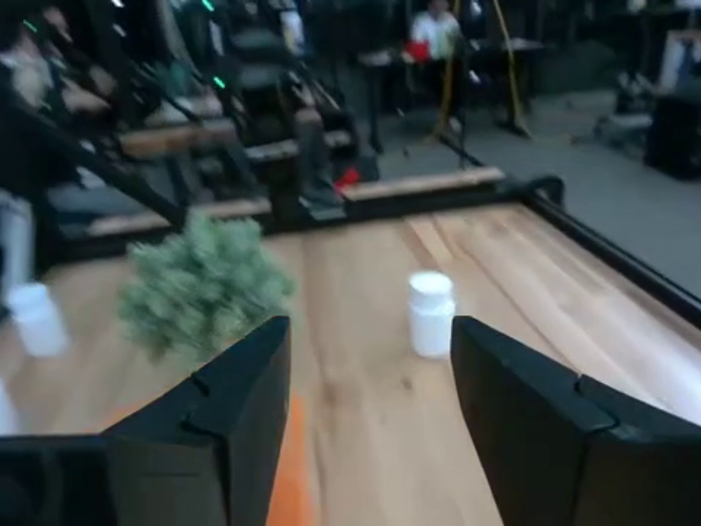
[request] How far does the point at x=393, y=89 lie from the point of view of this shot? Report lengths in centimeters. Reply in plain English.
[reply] From the lens, the point at x=393, y=89 is about 399.2 cm away.
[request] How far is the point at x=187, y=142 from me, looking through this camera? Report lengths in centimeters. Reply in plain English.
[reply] From the lens, the point at x=187, y=142 is about 158.6 cm away.
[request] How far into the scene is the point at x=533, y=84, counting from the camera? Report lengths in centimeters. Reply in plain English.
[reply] From the lens, the point at x=533, y=84 is about 443.1 cm away.
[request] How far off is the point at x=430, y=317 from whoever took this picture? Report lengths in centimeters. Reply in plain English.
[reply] From where the picture was taken, the point at x=430, y=317 is about 42.4 cm away.
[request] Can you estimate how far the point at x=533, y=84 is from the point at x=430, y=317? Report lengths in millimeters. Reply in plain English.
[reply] distance from the point at x=430, y=317 to the point at x=533, y=84 is roughly 4646 mm
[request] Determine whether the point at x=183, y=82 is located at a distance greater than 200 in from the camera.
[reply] No
